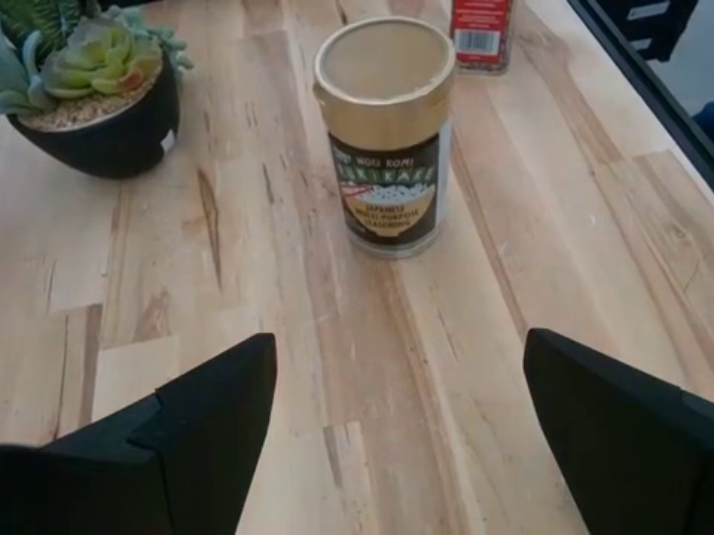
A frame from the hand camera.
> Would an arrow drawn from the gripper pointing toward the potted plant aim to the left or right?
Left.
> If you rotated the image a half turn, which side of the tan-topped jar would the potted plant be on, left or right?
Right.
